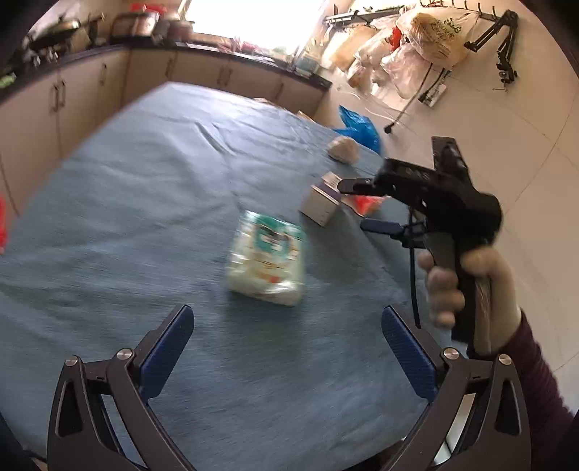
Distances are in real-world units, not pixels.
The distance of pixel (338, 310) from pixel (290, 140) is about 349 millimeters.
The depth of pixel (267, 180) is 279 millimeters.
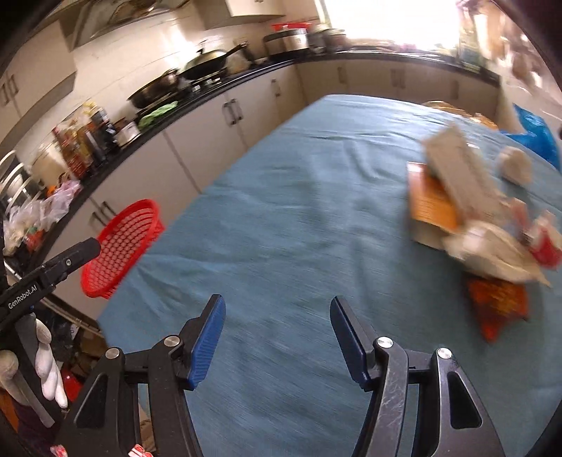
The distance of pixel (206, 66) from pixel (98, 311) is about 1384 millimeters.
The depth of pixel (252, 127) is 1111 millimeters.
